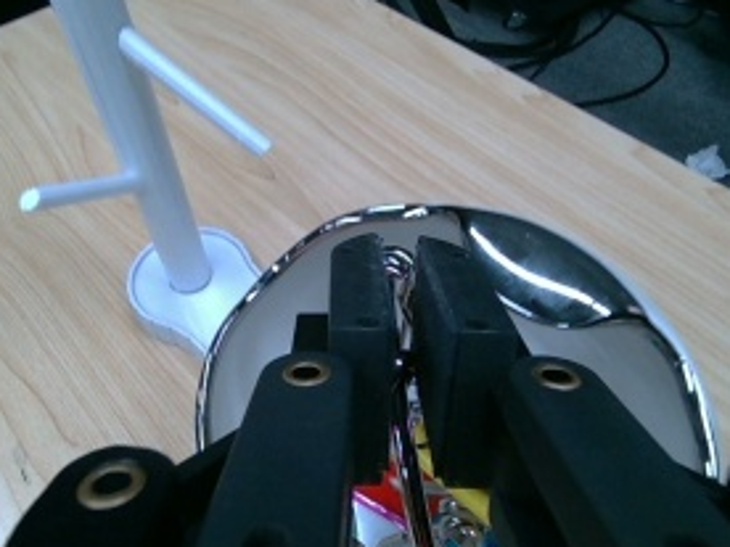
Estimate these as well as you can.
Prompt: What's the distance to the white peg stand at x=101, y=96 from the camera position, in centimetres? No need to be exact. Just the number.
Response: 18

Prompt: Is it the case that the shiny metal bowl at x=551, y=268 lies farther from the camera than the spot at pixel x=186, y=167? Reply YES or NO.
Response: NO

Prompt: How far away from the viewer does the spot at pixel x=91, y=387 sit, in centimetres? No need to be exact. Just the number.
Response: 25

